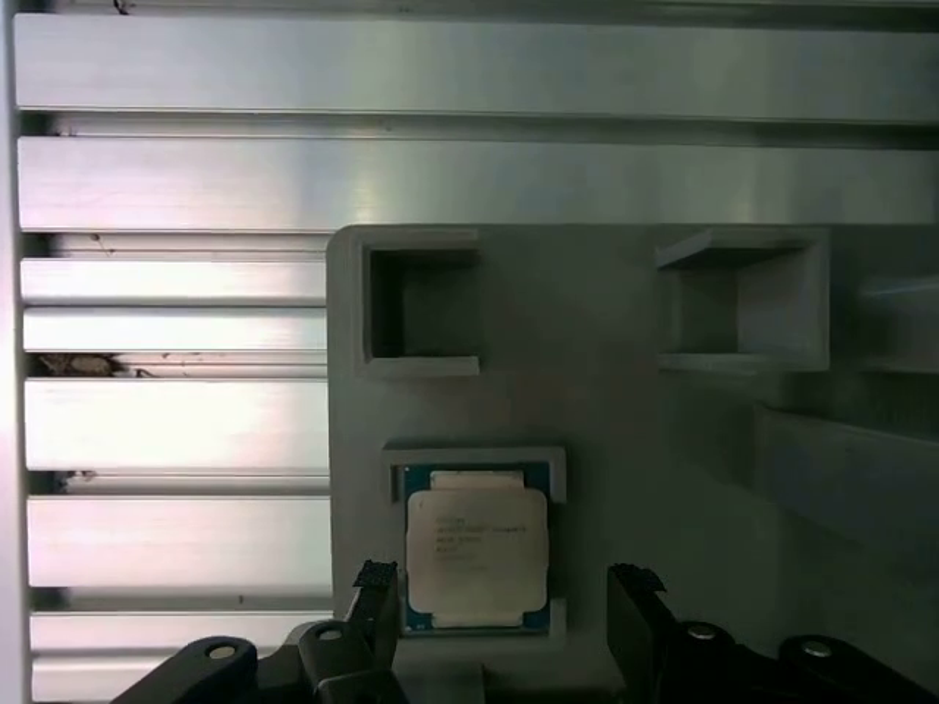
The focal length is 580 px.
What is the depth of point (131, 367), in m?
0.195
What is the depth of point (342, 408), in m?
0.189
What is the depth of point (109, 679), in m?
0.197
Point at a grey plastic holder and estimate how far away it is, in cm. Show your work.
Location: (744, 292)
Opposite edges: (665, 299), (828, 299)
Apparent size = 828 − 665 = 163 px
True size ≈ 4.9 cm
Distance = focal length × true size ÷ apparent size = 580 × 4.9 ÷ 163 = 17.4 cm
